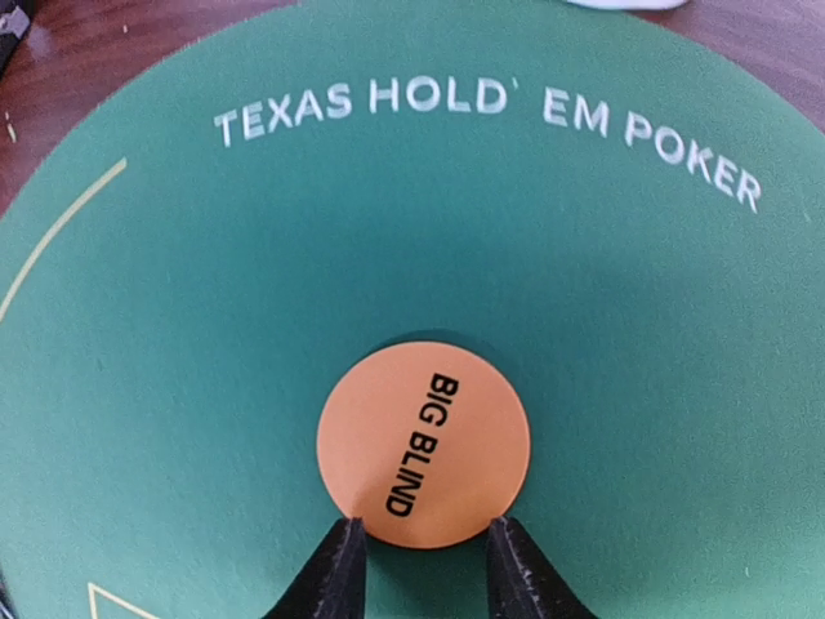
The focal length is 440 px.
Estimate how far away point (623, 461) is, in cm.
9.4
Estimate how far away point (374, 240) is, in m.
0.107
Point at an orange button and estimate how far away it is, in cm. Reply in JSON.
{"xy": [426, 431], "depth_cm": 9.4}
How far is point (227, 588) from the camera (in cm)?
9.6
